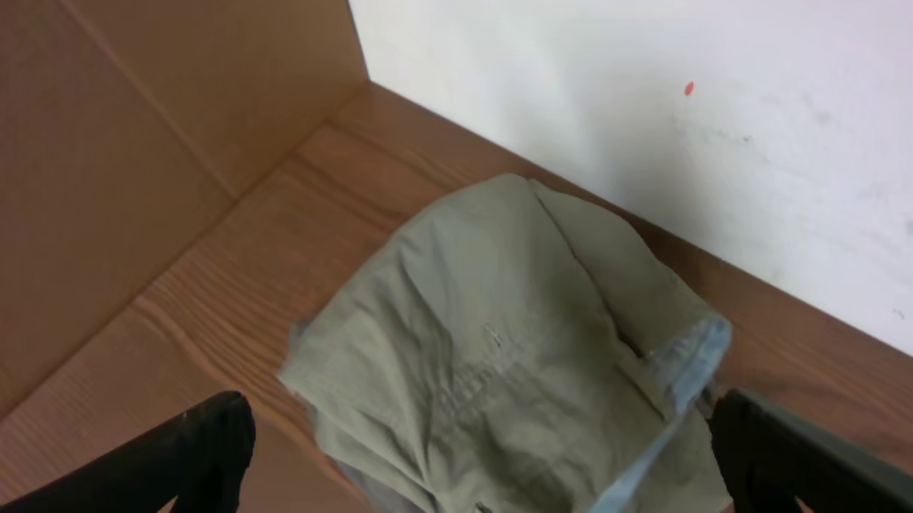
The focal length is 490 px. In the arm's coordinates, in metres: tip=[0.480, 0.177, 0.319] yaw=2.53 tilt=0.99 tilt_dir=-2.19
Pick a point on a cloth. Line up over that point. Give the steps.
Cloth: at (492, 364)
Spot straight below the gripper: (475, 493)
Error right in the picture ≈ 0.011 m
Error up in the picture ≈ 0.090 m
Picture right, in the arm's axes = (cos(yaw), sin(yaw)) = (cos(2.53), sin(2.53)) = (-0.819, 0.574)
Picture up, in the arm's axes = (-sin(yaw), cos(yaw)) = (-0.574, -0.819)
Move = error right × picture right + error up × picture up = 0.011 × (-0.819, 0.574) + 0.090 × (-0.574, -0.819) = (-0.061, -0.067) m
Goal = tip + move = (0.480, 0.177) + (-0.061, -0.067) = (0.419, 0.110) m
Distance to move = √((-0.061)² + (-0.067)²) = 0.091 m
Lined up already (within 0.02 m)? 0.091 ≥ 0.02, so no
